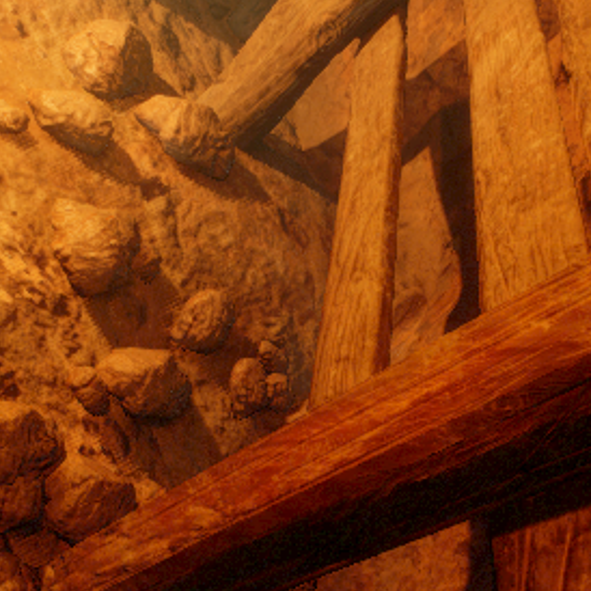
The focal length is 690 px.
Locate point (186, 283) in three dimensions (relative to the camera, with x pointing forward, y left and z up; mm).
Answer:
(3015, 458, 22)

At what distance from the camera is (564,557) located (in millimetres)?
960

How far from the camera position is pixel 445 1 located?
4.02 metres

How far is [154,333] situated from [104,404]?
21.3 inches

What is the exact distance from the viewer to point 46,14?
326cm

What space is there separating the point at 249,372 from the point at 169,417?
49 centimetres

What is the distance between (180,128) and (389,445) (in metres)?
2.39

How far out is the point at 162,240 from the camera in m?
3.02

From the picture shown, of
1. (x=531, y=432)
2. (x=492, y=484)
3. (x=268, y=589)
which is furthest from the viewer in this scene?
(x=268, y=589)

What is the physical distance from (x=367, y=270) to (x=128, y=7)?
247 cm

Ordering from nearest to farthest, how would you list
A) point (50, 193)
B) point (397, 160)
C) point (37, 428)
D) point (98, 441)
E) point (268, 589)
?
point (268, 589)
point (37, 428)
point (98, 441)
point (397, 160)
point (50, 193)

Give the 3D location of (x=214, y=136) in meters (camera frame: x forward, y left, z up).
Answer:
(3.25, 0.35, 0.65)

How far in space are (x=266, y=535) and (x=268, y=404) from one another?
1.77m

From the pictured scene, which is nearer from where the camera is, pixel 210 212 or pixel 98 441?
pixel 98 441

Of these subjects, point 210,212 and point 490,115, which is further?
point 210,212

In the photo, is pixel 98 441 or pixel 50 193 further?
pixel 50 193

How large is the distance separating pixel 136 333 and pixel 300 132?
205 cm

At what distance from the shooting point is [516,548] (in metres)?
1.03

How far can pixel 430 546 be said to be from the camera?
7.35 feet

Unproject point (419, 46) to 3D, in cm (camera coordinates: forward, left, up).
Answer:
(403, -67, 126)

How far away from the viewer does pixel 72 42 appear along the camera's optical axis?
10.4ft

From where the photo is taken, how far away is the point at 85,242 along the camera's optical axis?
2.53m

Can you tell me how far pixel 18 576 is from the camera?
63.9 inches
